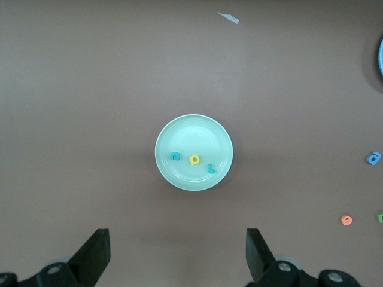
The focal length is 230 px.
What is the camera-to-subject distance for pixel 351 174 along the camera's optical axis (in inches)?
23.83

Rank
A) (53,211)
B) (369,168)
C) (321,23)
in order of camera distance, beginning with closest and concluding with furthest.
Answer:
1. (321,23)
2. (369,168)
3. (53,211)

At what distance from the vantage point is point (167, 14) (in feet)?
1.831

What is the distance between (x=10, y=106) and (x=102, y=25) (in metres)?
0.324

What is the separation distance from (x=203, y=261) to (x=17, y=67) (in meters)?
0.720

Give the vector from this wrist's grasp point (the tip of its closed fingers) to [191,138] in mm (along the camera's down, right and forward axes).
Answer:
(-81, 5, 437)

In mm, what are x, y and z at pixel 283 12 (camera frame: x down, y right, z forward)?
(-319, 215, 548)

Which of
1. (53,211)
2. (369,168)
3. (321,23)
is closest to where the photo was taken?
(321,23)

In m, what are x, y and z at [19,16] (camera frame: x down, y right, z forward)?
(-0.321, -0.428, 0.571)

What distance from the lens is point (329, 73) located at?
56.6cm

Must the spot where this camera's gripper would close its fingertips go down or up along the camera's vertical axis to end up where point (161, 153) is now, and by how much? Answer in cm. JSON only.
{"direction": "up", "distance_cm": 4.4}

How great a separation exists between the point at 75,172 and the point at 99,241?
0.564 m

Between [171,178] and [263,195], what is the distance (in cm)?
25.0

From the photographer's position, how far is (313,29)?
0.551 meters

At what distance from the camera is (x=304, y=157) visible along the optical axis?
60.2 centimetres

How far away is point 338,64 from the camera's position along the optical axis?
1.844ft

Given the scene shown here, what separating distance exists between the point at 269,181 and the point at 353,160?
0.730 feet

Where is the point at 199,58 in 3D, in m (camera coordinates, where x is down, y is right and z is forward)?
(-0.216, 0.015, 0.572)

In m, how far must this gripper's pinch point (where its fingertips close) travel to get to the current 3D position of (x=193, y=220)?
0.498

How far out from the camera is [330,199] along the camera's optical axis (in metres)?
0.618

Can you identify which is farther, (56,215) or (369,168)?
(56,215)

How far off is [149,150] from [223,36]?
0.342 metres

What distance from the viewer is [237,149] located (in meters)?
0.605

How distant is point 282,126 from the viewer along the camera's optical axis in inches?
23.28

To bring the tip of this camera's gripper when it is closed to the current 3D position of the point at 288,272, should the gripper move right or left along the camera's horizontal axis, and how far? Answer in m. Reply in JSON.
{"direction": "right", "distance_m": 0.052}

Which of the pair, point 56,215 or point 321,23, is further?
point 56,215

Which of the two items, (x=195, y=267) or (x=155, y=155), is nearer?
(x=155, y=155)
